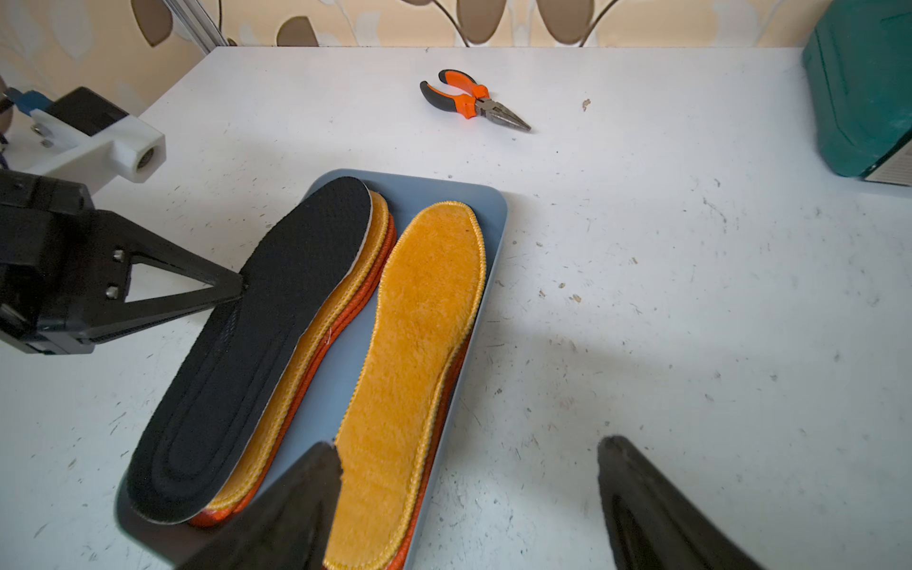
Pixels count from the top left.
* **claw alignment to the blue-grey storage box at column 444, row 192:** Left 1.8 cm and up 2.7 cm.
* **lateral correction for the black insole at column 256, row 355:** Left.
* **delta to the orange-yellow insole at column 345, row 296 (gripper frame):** Left 9.1 cm, down 3.2 cm and forward 14.9 cm.
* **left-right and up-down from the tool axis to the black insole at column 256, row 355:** Left 14.7 cm and down 5.7 cm.
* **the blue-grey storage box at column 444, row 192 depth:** 27.7 cm.
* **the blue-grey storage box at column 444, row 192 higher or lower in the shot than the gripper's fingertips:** Higher.
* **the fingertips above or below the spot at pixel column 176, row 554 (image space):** Above.
